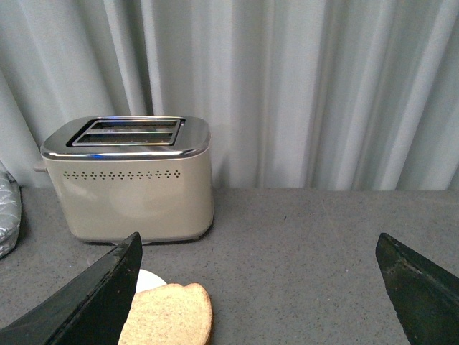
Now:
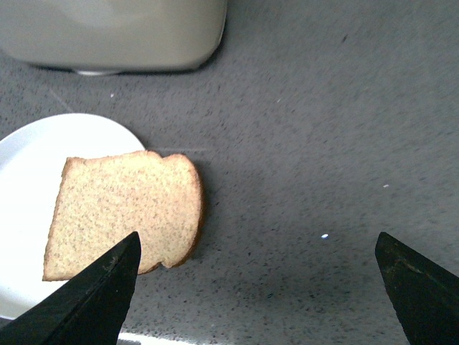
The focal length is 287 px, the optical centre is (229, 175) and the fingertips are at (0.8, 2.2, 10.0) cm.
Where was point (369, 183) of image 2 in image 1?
[318, 298]
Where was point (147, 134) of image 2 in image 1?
[166, 280]
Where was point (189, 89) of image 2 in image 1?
[193, 251]
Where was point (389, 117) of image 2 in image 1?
[320, 258]
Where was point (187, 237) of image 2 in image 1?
[204, 333]
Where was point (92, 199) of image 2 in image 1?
[132, 320]
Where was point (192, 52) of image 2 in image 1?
[196, 228]
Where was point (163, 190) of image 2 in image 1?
[185, 307]
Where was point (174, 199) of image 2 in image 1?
[193, 311]
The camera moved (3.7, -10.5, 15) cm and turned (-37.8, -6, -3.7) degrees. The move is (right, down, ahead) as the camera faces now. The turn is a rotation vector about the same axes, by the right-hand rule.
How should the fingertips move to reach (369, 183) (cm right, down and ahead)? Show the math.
Same point in image 1: (318, 298)
Lens distortion: small
With the camera's turn undone = (318, 298) rotated by (37.8, 6, 3.7) degrees = (345, 107)
Shift in y = 107 - 183 = -76 px
Pixels from centre = 107 - 175 = -68 px
Depth = (focal length × move down - pixels from centre × move ahead) / shift = (287 × (-10.5) - (-68) × 15) / (-76) = (-3013.5 - (-1020)) / (-76) = -1993.5 / (-76) = 26.2 cm
Right of the camera = (x - centre x) × depth / focal length = (369 - 229) × 26.2 / 287 = 12.8 cm
Down from the camera = (y - centre y) × depth / focal length = (183 - 175) × 26.2 / 287 = 0.7 cm
Offset = (right, down, depth) - fingertips = (12.8, 0.7, 26.2) - (0.8, 2.2, 10.0) = (12.0, -1.5, 16.2) cm
Between the fingers? no
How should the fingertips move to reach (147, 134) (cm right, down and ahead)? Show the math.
Same point in image 1: (166, 280)
Lens distortion: small
With the camera's turn undone = (166, 280) rotated by (37.8, 6, 3.7) degrees = (198, 80)
Shift in y = 80 - 134 = -54 px
Pixels from centre = 80 - 175 = -95 px
Depth = (focal length × move down - pixels from centre × move ahead) / shift = (287 × (-10.5) - (-95) × 15) / (-54) = (-3013.5 - (-1425)) / (-54) = -1588.5 / (-54) = 29.4 cm
Right of the camera = (x - centre x) × depth / focal length = (147 - 229) × 29.4 / 287 = -8.4 cm
Down from the camera = (y - centre y) × depth / focal length = (134 - 175) × 29.4 / 287 = -4.2 cm
Offset = (right, down, depth) - fingertips = (-8.4, -4.2, 29.4) - (0.8, 2.2, 10.0) = (-9.2, -6.4, 19.4) cm
Between the fingers? no
